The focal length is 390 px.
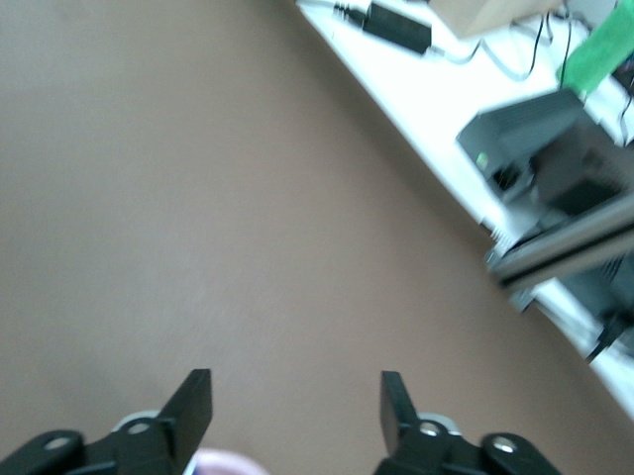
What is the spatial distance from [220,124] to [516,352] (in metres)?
0.403

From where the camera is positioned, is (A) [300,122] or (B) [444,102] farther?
(B) [444,102]

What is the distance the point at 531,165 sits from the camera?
476 mm

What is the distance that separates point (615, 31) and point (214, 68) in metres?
0.639

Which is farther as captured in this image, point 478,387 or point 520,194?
point 520,194

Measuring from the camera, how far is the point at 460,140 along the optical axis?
1.729 ft

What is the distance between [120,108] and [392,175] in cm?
30.4

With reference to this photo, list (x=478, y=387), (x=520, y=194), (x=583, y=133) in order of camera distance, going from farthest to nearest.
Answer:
(x=520, y=194) → (x=583, y=133) → (x=478, y=387)

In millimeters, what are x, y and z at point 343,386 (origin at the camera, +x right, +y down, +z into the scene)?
(20, 128, 338)

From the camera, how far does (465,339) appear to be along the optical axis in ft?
1.300

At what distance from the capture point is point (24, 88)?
0.362 meters

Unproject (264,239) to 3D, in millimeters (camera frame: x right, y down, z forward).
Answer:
(-54, -2, 374)

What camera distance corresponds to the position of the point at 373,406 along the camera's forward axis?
0.339 meters

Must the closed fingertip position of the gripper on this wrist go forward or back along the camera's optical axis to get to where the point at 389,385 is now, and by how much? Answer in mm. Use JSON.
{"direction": "back", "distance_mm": 25}

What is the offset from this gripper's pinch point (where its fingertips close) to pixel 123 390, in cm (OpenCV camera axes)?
(-13.7, 4.9, 12.2)

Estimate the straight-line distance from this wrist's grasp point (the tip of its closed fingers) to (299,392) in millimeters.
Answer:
173

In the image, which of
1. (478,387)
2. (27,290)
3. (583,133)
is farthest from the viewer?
(583,133)

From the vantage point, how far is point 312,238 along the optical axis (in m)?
0.391

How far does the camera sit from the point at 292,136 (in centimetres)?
43.8

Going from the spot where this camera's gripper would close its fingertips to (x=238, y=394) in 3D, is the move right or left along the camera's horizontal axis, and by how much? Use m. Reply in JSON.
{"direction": "left", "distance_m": 0.056}

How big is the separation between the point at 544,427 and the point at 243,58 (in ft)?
1.724

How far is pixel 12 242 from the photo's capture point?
304 millimetres

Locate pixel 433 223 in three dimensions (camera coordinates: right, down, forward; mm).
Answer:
(133, -22, 449)

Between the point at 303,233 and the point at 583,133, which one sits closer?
the point at 303,233

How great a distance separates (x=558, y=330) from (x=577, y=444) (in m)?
0.118

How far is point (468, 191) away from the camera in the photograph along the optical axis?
49.8 cm

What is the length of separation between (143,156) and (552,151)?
45.2 cm
